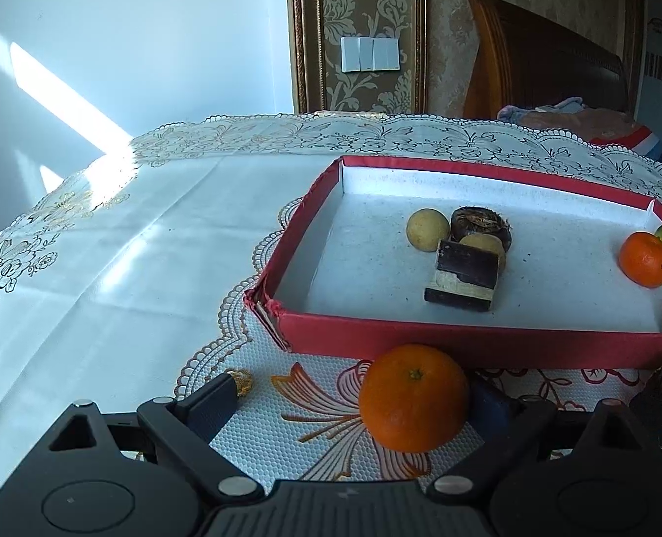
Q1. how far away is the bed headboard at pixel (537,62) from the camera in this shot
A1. Approximately 106.3 cm

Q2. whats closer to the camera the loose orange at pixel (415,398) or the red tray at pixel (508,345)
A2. The loose orange

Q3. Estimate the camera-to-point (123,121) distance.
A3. Approximately 67.0 cm

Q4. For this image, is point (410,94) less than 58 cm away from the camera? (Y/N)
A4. N

